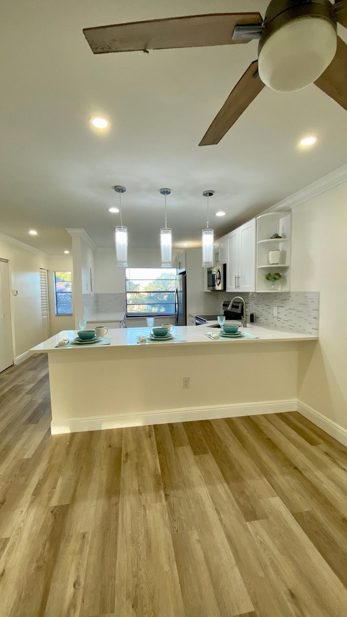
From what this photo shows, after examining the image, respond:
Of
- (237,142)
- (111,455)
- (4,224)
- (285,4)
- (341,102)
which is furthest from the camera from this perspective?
(4,224)

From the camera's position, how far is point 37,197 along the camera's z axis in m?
2.61

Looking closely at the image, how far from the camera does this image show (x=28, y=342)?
5254 millimetres

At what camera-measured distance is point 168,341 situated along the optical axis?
2277 mm

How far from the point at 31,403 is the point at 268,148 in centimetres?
347

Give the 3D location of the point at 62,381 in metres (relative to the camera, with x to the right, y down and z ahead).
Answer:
(-1.03, 0.68, 2.32)

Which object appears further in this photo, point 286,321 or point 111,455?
point 286,321

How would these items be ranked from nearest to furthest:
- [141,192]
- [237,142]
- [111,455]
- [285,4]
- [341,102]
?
[285,4], [341,102], [237,142], [111,455], [141,192]

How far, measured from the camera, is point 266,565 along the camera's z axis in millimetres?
1196

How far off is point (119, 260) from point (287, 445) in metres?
2.24

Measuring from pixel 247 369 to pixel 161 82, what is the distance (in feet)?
7.75

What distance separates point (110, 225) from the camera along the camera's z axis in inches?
148

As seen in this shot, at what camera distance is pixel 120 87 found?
1210 millimetres

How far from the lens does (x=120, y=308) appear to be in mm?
5809

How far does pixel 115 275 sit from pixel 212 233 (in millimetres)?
3620

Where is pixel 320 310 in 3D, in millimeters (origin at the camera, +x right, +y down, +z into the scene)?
(1398, 18, 2371)

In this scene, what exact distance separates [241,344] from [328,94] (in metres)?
1.95

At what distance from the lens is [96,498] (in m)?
1.58

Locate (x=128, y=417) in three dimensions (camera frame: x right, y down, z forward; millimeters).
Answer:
(-439, 1053, 2418)

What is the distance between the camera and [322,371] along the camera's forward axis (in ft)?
7.84

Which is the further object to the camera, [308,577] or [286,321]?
[286,321]

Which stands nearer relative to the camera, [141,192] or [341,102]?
[341,102]

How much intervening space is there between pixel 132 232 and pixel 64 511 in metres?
3.68
